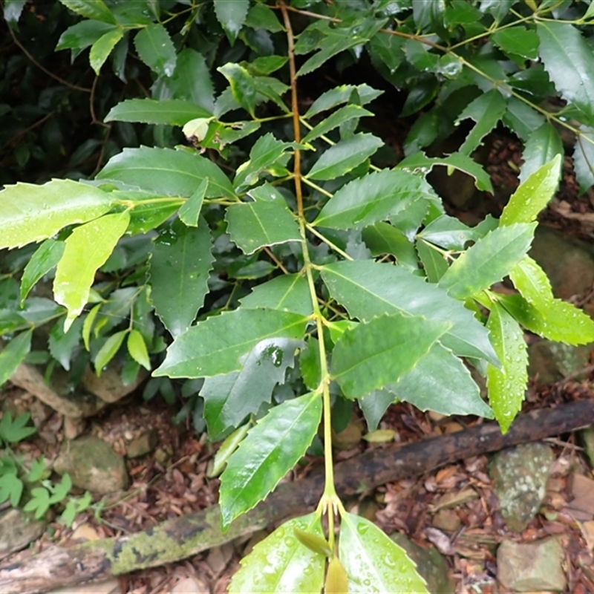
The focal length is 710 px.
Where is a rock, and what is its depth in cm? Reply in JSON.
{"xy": [520, 481], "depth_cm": 103.2}
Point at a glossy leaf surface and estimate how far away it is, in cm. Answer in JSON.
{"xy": [406, 300], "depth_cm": 38.8}
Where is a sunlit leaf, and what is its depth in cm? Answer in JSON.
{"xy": [227, 341], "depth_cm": 37.2}
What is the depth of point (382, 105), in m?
1.22
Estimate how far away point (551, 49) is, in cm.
54.4
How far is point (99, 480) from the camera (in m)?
1.11
